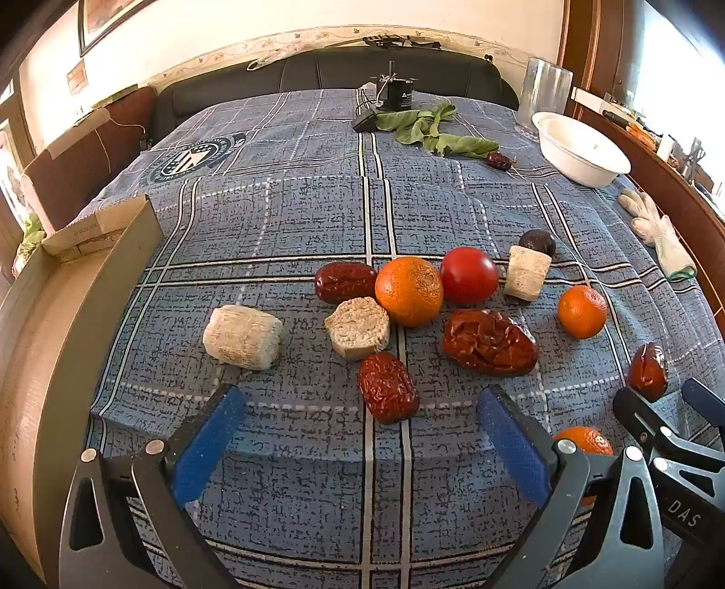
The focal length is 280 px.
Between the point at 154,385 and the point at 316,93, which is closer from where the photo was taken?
the point at 154,385

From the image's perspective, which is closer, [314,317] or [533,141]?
[314,317]

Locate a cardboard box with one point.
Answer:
(68,281)

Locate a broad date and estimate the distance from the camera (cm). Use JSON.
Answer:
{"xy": [490, 342], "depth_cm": 10.3}

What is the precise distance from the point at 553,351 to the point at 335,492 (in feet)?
0.42

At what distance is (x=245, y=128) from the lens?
332mm

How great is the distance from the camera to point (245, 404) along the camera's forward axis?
0.11 meters

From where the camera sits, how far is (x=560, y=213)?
0.19 meters

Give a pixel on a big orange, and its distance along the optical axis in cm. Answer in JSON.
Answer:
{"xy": [409, 291], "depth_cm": 11.7}

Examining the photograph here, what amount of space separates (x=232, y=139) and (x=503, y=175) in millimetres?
338

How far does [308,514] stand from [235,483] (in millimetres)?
32

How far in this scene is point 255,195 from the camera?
0.18 m

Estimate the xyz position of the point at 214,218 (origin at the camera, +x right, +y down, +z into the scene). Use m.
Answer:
(-0.113, -0.067, 0.187)

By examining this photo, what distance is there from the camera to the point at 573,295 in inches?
4.69

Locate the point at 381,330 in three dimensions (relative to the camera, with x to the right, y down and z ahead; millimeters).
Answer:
(8, 10, 114)

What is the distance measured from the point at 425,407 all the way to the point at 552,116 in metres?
0.42

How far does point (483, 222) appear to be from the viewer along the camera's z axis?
0.18 metres

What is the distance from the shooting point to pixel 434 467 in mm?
93

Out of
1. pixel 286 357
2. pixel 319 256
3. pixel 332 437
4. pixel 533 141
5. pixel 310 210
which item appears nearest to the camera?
pixel 332 437

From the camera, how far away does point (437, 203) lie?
18.0 centimetres

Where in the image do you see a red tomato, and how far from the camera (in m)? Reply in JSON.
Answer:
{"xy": [469, 275], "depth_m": 0.127}

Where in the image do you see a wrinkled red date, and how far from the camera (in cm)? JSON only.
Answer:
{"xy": [388, 388], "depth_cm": 9.9}
